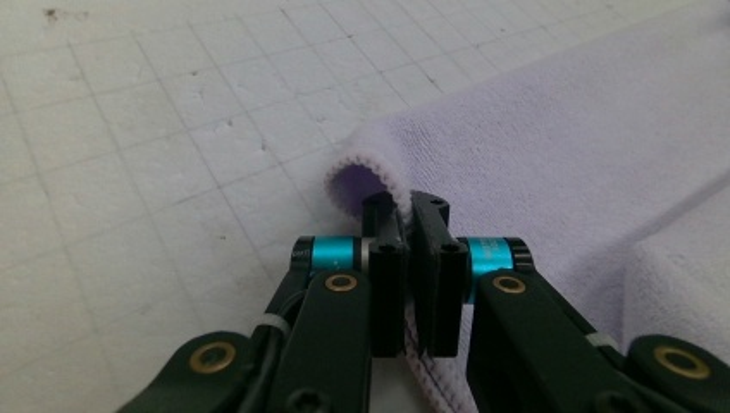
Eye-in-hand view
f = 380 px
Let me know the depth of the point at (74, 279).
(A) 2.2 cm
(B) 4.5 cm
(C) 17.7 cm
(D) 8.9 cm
(D) 8.9 cm
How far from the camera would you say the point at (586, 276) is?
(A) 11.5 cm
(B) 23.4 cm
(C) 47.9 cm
(A) 11.5 cm
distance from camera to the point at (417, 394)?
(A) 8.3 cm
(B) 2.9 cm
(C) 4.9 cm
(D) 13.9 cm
(A) 8.3 cm
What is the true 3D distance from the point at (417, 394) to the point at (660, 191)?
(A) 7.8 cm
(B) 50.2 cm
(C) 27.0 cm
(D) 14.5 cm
(D) 14.5 cm
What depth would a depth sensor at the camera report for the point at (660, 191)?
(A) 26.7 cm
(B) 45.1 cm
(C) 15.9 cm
(C) 15.9 cm
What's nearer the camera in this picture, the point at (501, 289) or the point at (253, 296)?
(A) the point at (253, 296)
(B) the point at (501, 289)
(B) the point at (501, 289)
